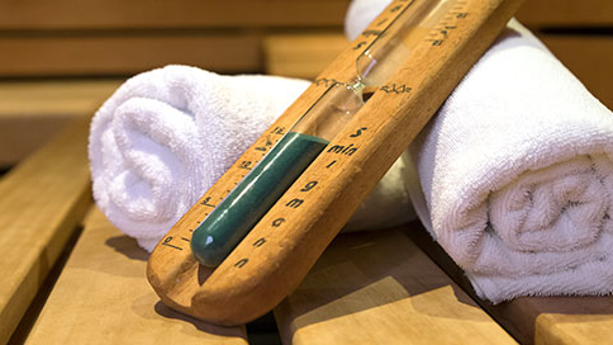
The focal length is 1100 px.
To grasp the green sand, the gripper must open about 0.02 m.
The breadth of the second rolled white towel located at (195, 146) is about 0.11 m.
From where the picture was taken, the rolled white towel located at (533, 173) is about 0.59 m away.
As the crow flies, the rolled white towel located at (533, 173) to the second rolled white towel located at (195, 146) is 0.20 m.
